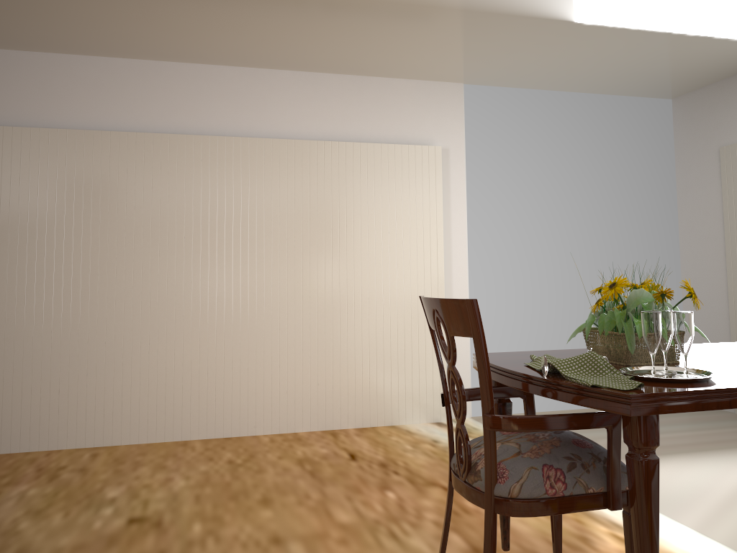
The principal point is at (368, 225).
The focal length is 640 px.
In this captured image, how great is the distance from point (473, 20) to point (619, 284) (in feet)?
7.75

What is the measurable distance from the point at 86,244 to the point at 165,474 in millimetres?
1504

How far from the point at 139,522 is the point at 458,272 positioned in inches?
107

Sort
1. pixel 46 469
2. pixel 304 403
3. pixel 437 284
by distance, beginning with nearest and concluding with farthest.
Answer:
pixel 46 469 < pixel 304 403 < pixel 437 284

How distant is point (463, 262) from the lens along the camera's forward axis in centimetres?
465

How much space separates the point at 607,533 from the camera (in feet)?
8.09

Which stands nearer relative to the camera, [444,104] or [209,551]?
[209,551]

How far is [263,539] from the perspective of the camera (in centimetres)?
245

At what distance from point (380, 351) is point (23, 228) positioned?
239 cm

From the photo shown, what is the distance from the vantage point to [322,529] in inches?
100.0

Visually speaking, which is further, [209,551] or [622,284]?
[209,551]

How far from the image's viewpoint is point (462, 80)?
4.70 metres

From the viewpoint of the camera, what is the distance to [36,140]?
3917 mm

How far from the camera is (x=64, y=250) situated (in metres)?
3.90

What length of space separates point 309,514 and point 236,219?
204cm

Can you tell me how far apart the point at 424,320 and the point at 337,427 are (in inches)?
36.8

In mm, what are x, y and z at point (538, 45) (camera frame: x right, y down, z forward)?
(1071, -1136, 4003)

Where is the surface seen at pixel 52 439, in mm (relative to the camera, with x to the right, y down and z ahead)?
(-1888, 1277, 3798)

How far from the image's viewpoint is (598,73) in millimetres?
4569

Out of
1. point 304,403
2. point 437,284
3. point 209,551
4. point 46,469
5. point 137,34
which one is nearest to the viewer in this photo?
point 209,551

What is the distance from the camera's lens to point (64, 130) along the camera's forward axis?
13.0ft

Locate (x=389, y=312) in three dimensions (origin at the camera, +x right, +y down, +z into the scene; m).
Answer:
(0.15, 0.60, 4.40)

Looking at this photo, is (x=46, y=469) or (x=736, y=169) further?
(x=736, y=169)
